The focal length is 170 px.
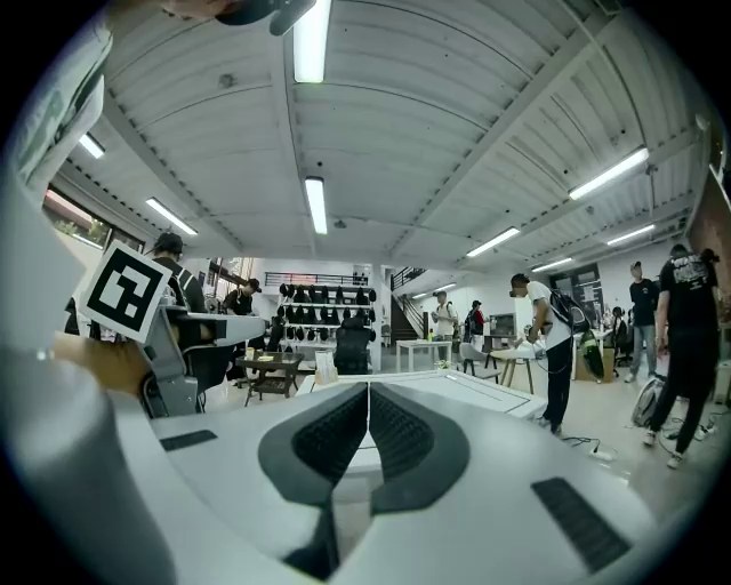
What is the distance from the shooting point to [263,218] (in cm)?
272.8

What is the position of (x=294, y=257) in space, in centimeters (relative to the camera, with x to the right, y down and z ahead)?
(-187.4, -98.2, 401.0)

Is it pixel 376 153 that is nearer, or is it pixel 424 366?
pixel 376 153

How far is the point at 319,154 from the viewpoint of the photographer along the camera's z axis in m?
1.596

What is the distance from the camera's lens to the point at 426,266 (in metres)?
4.511

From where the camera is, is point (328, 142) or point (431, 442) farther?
point (328, 142)

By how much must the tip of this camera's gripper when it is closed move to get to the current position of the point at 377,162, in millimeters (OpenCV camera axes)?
(100, -1656, 1639)

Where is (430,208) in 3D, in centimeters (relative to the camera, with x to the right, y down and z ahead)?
(94.1, -138.4, 243.0)

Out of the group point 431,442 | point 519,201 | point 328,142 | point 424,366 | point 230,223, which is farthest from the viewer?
point 424,366

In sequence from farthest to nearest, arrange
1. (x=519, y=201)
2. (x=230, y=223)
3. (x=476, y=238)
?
(x=476, y=238) > (x=230, y=223) > (x=519, y=201)

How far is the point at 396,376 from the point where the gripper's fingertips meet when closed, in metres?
0.820

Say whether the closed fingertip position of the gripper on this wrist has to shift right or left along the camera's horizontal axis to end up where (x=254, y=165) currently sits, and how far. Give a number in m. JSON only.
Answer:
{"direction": "left", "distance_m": 1.418}

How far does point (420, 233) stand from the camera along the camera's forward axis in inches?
132.81

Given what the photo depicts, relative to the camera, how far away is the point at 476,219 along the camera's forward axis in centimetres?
269.8

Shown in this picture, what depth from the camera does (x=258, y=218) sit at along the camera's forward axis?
271.3 centimetres

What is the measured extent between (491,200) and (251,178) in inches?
138.28

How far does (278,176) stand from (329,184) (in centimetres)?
70.0

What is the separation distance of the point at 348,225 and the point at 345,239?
580 millimetres

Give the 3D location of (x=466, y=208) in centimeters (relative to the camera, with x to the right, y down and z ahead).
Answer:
(159.5, -146.3, 243.4)

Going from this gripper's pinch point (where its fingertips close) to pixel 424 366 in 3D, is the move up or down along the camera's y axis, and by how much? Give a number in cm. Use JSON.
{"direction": "down", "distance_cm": 162.3}

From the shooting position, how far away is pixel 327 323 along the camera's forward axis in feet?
11.028

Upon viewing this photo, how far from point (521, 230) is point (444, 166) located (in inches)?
92.30

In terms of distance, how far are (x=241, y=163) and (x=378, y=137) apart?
5.505 feet

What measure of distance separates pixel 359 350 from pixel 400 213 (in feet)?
7.548

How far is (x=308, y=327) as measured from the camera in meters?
3.255

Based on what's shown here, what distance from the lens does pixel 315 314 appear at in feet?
11.269
